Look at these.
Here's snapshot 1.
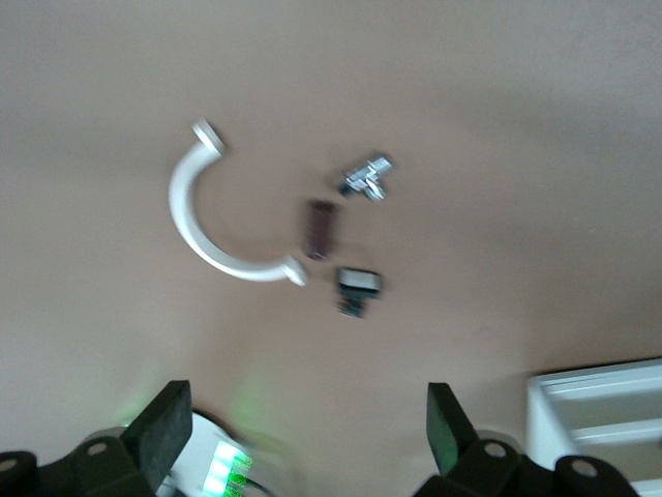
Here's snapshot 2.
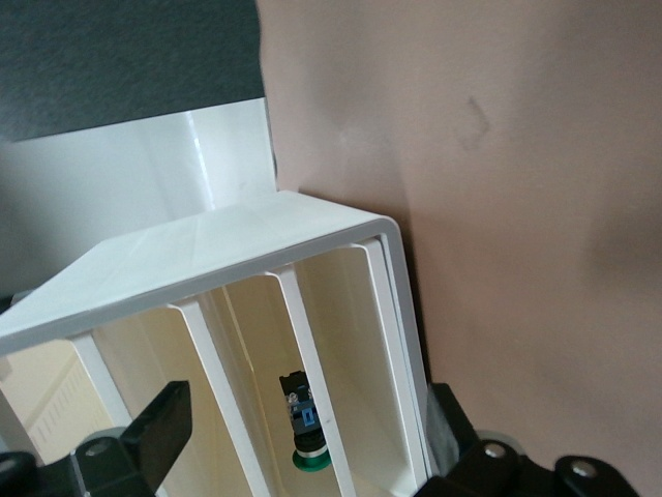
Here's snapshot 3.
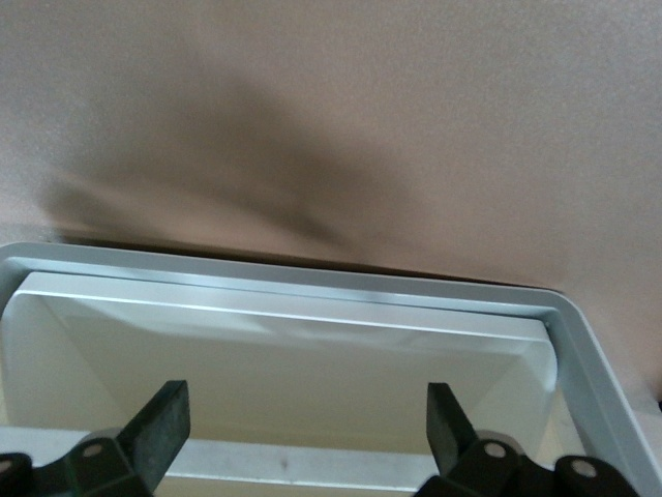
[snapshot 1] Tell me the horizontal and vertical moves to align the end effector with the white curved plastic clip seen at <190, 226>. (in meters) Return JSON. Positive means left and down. {"left_m": 0.151, "down_m": -0.067}
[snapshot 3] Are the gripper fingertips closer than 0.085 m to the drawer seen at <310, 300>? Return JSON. {"value": true}
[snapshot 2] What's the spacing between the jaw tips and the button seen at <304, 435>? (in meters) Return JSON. {"value_m": 0.197}
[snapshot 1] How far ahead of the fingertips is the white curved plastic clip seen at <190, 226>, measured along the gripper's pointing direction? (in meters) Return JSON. {"value_m": 0.291}
